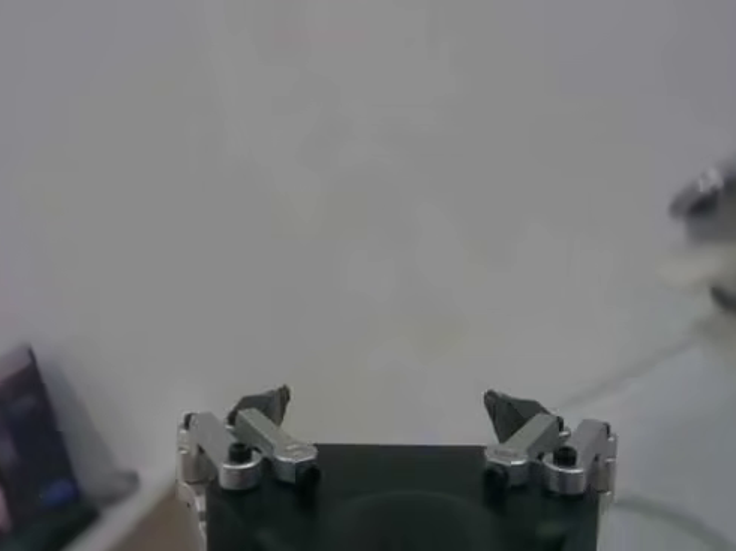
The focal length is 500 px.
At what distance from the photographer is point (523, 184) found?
62.2 cm

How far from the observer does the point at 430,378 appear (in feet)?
2.167

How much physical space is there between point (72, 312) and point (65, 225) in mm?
131

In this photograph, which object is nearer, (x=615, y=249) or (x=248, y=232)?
(x=615, y=249)

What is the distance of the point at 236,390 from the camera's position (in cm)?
71.0

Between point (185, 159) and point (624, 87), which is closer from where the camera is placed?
point (624, 87)

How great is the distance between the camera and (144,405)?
73.6 centimetres

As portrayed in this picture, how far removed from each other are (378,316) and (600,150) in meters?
0.347

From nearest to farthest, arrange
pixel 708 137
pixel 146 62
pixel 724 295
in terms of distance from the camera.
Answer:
1. pixel 724 295
2. pixel 708 137
3. pixel 146 62

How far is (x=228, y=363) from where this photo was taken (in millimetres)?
708

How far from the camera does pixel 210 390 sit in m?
0.717

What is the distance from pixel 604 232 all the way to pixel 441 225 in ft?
0.660

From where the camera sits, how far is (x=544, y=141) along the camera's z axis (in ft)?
2.015

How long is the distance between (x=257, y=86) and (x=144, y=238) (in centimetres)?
26.9

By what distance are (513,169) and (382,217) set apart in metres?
0.175

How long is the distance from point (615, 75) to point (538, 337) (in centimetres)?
33.3

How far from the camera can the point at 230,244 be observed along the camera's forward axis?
0.690 metres

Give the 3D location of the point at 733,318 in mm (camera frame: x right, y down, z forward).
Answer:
(248, 29, 332)

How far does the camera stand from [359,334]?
2.202 feet

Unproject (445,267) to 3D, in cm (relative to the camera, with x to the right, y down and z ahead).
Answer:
(10.1, -1.0, 64.4)

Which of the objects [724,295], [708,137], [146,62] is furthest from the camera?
[146,62]

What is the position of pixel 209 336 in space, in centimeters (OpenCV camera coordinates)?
(-22.8, 8.7, 70.8)

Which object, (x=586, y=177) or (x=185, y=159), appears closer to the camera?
(x=586, y=177)
